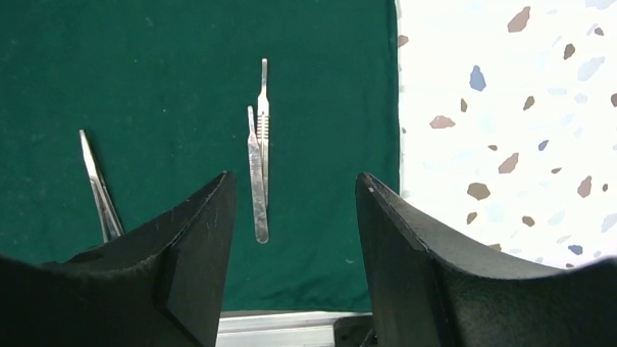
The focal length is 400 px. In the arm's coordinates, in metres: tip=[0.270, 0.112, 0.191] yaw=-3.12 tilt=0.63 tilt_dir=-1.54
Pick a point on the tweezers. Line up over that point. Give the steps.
Tweezers: at (110, 225)
Going straight down, the gripper lands at: (299, 102)
Gap right in the image ≈ -0.167 m
Gap up in the image ≈ -0.107 m
Image right, in the arm's axes = (cos(yaw), sin(yaw)) = (cos(-3.12), sin(-3.12)) = (-1.000, -0.022)
Image up, in the arm's axes = (-sin(yaw), cos(yaw)) = (0.022, -1.000)
Move = gap right × image right + gap up × image up = -0.167 × (-1.000, -0.022) + (-0.107) × (0.022, -1.000) = (0.165, 0.111) m
Target = tip + move = (0.270, 0.112) + (0.165, 0.111) = (0.435, 0.223) m
Length of the move = √(0.165² + 0.111²) = 0.199 m
Lined up before moving (within 0.02 m)? 0.199 ≥ 0.02, so no
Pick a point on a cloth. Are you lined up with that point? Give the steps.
Cloth: at (125, 10)
Going straight down, the gripper lands at: (299, 102)
Gap right in the image ≈ -0.131 m
Gap up in the image ≈ 0.072 m
Image right, in the arm's axes = (cos(yaw), sin(yaw)) = (cos(-3.12), sin(-3.12)) = (-1.000, -0.022)
Image up, in the arm's axes = (-sin(yaw), cos(yaw)) = (0.022, -1.000)
Move = gap right × image right + gap up × image up = -0.131 × (-1.000, -0.022) + 0.072 × (0.022, -1.000) = (0.133, -0.069) m
Target = tip + move = (0.270, 0.112) + (0.133, -0.069) = (0.403, 0.043) m
Length of the move = √(0.133² + (-0.069)²) = 0.150 m
Lined up (within 0.02 m)? 0.150 ≥ 0.02, so no
